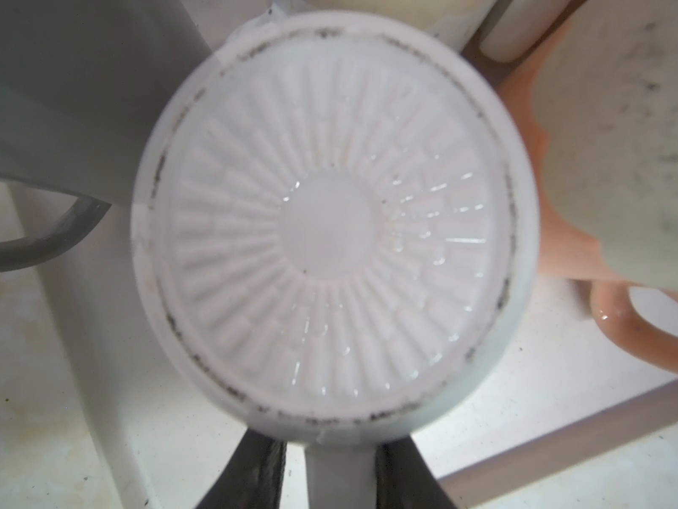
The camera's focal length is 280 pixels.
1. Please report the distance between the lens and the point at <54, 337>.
approx. 5.6 in
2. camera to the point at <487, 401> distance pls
approx. 5.9 in
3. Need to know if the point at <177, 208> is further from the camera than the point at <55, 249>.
no
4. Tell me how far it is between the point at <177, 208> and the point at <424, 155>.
approx. 2.1 in
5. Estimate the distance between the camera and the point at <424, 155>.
approx. 2.4 in
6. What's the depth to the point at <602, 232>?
approx. 3.1 in
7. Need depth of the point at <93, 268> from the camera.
approx. 5.5 in
